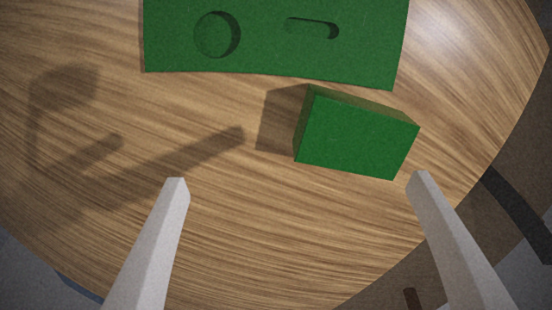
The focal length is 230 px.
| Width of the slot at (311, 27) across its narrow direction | 0.011 m |
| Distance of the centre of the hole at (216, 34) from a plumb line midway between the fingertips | 0.072 m |
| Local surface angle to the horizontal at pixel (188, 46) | 0 degrees |
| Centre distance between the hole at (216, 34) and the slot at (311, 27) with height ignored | 0.059 m |
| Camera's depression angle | 59 degrees |
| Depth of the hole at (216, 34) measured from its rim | 0.008 m |
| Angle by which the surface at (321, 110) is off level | 0 degrees |
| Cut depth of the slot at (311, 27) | 0.005 m |
